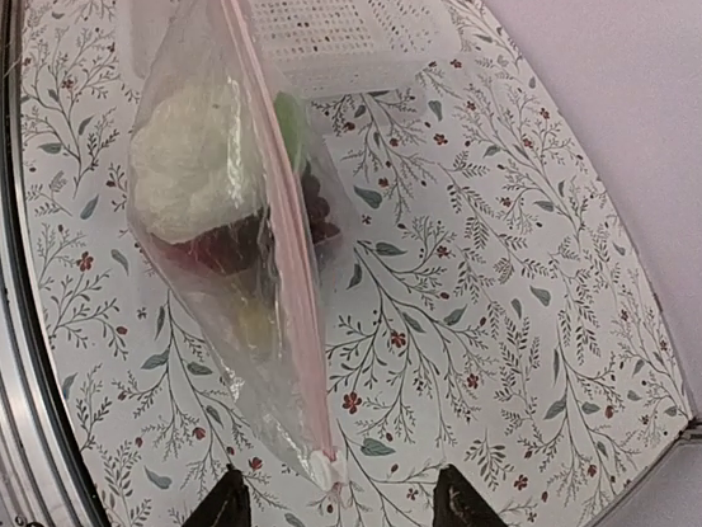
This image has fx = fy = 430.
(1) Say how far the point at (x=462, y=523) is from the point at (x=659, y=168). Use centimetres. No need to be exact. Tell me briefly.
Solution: As the crow flies, the point at (x=462, y=523) to the point at (x=659, y=168) is 58 cm.
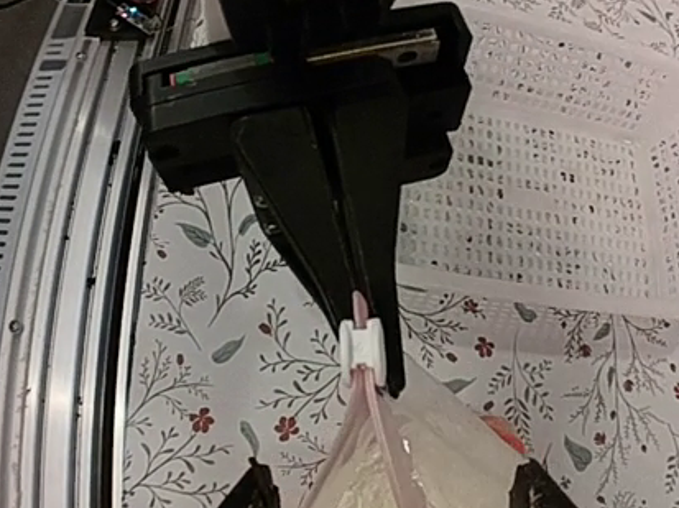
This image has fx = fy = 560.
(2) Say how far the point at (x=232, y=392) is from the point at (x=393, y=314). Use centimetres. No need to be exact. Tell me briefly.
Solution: As the crow flies, the point at (x=232, y=392) to the point at (x=393, y=314) is 30 cm.
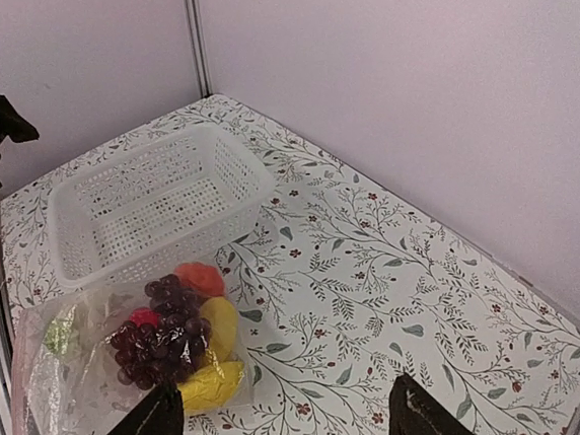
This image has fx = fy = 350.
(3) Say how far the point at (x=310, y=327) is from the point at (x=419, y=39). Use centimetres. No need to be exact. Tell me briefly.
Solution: As the crow flies, the point at (x=310, y=327) to the point at (x=419, y=39) is 45 cm.
